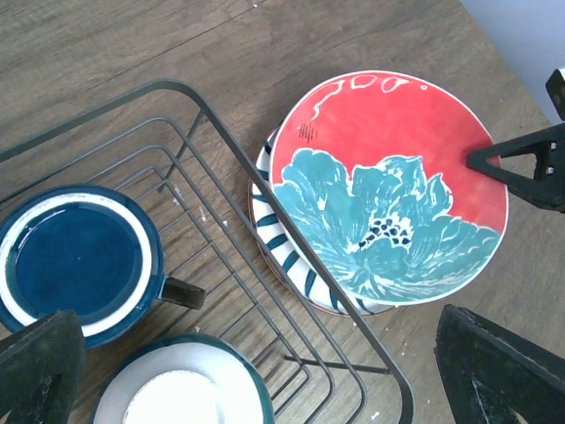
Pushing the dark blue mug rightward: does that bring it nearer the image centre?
yes

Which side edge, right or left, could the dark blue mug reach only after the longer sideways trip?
right

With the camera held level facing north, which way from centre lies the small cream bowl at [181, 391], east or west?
west

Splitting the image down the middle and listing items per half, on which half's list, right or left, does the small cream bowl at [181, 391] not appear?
right

